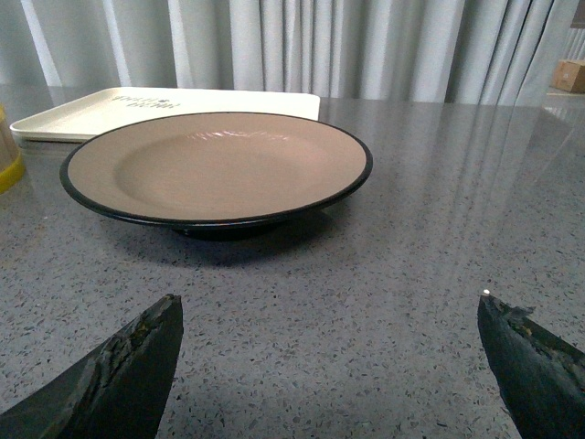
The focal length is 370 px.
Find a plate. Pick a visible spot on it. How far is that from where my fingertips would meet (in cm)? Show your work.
Where the fingertips would meet: pixel (321, 305), depth ≈ 10.0 cm
Plate: pixel (215, 164), depth ≈ 32.7 cm
Ahead = object depth - fingertip depth = 32.7 - 10.0 = 22.7 cm
Right of the fingertips ≈ -7.8 cm
Down from the fingertips ≈ -7.6 cm
Total distance = √(ahead² + right² + down²) = √(22.7² + (-7.8)² + (-7.6)²) = 25.2 cm
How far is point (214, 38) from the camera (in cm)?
68.1
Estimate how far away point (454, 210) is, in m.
0.31
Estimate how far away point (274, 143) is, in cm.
35.1
